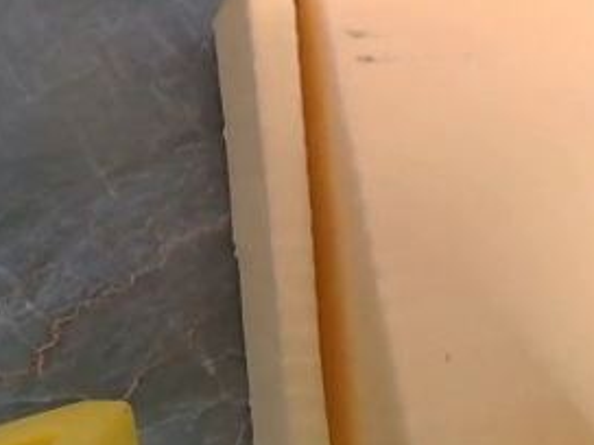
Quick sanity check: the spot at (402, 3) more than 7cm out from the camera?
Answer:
yes
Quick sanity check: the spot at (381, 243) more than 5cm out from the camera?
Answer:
yes
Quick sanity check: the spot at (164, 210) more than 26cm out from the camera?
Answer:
no
